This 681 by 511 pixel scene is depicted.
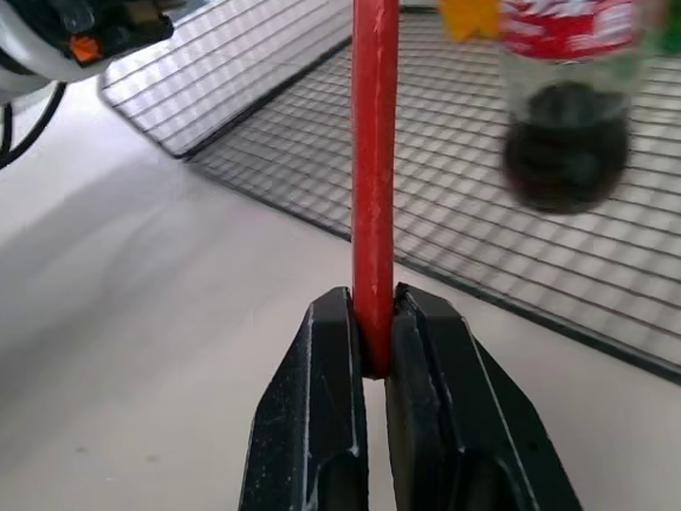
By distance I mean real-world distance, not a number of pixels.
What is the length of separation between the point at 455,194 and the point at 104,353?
0.205m

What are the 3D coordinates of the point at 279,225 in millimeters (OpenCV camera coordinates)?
(-35, -18, 274)

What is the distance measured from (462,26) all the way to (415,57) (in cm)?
4.1

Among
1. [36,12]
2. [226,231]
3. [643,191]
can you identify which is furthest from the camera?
[226,231]

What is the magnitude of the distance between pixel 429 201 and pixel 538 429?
0.663 ft

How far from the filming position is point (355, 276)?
84 mm

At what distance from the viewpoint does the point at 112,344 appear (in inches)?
9.57

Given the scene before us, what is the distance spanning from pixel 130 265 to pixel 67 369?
0.240 feet

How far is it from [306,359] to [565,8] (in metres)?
0.158

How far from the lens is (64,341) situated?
0.254m

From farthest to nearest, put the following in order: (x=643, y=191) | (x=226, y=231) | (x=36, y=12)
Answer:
(x=226, y=231) → (x=643, y=191) → (x=36, y=12)

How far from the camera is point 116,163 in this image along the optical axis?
389 mm

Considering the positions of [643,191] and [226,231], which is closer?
[643,191]

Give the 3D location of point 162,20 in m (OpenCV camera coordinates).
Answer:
(-0.075, -0.100, 0.195)

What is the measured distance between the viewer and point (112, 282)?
0.280m

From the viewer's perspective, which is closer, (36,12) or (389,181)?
(389,181)

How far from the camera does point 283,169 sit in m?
0.314

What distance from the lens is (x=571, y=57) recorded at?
171 millimetres

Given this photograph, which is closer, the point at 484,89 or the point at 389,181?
the point at 389,181

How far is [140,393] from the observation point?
216 mm

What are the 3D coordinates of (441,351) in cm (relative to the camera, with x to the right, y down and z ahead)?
(1.5, 1.4, 7.1)

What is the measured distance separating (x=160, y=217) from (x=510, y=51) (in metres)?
0.237

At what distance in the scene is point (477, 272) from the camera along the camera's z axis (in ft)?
0.702
